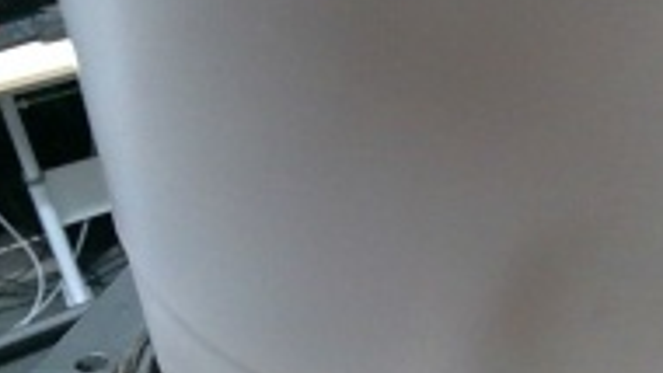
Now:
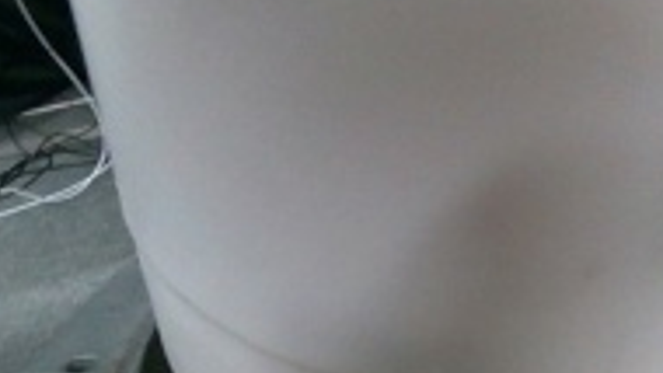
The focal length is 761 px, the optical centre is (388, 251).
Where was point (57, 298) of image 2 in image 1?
out of view
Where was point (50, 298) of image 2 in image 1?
out of view
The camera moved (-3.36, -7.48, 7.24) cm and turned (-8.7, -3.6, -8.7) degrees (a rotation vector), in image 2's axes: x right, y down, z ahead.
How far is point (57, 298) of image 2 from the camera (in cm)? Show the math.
Same point in image 1: out of view, so can't triangulate
Estimated depth ≈ 161.9 cm
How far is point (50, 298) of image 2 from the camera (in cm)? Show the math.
Same point in image 1: out of view, so can't triangulate
Estimated depth ≈ 161.9 cm
